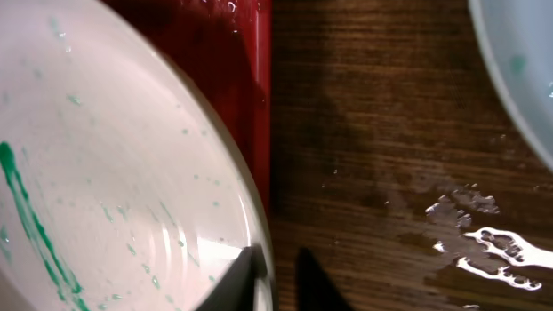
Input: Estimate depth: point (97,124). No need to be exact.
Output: 4 inches
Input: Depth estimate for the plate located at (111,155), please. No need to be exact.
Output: 4 inches
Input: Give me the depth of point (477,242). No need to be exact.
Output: 4 inches
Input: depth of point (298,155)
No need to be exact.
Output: 4 inches
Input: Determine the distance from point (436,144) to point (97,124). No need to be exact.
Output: 5 inches
